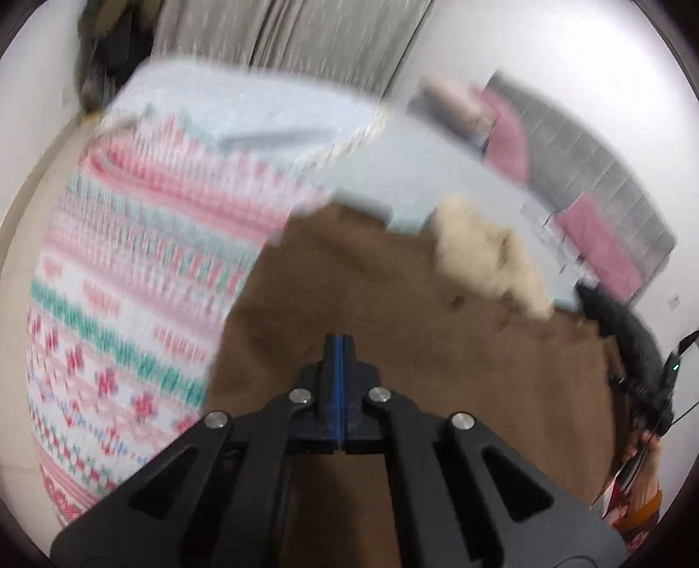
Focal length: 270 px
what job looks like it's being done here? it looks like a gripper is being used to handle or lay out a piece of clothing on a bed, maybe to fold it.
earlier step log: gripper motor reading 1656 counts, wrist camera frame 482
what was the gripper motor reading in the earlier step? the gripper motor reading was 1656 counts.
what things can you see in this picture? there's a brown coat with a cream fluffy part, a patterned blanket, a bed with grey and pink cushions, a grey curtain, and a hand holding a dark device at the right edge.
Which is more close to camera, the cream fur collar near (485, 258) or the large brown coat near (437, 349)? The large brown coat.
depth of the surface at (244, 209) 25.4 cm.
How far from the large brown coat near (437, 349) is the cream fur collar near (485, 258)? 16.2 cm.
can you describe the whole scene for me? a dark gripper is pointed at a brown garment spread over a bed, with a colourful patterned cover on the left side. pink and grey cushions sit toward the back right, and a grey curtain hangs at the top. someone's hand is visible at the right edge, holding another dark device.
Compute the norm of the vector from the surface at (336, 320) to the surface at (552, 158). 186.6 cm.
